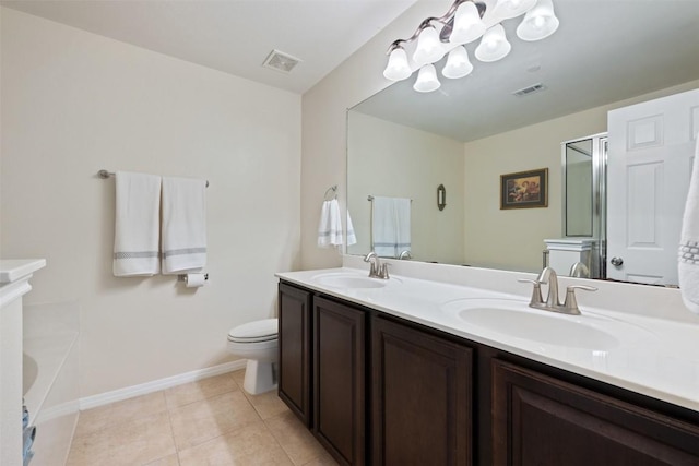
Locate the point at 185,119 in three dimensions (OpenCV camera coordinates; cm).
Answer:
(-124, -85, 221)

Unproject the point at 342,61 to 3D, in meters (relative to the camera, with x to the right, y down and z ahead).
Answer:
(-0.05, -1.30, 2.23)

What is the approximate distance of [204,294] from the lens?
2303mm

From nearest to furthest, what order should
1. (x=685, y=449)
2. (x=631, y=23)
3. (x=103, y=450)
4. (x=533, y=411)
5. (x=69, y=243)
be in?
(x=685, y=449), (x=533, y=411), (x=631, y=23), (x=103, y=450), (x=69, y=243)

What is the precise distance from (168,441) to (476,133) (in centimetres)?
227

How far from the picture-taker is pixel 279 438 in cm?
160

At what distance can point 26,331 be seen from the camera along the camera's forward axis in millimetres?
1711

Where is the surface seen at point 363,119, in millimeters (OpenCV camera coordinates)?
(98, -812, 2105)

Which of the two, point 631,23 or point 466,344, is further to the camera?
point 631,23

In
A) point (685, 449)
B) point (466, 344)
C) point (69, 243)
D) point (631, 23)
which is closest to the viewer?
point (685, 449)

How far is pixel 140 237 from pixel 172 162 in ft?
1.93

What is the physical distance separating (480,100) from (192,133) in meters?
2.00

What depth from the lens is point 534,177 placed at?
4.09ft

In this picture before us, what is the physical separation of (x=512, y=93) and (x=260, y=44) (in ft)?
5.43

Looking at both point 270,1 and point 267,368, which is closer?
point 270,1

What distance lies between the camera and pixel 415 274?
1705 mm

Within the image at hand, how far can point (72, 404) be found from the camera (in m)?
1.66

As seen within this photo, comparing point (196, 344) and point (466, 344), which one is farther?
point (196, 344)

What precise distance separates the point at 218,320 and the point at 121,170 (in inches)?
50.4

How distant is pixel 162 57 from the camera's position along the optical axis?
2129 mm

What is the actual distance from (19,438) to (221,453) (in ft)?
3.10

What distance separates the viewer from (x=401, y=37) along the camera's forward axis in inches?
69.1

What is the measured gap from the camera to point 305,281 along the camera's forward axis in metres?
1.59
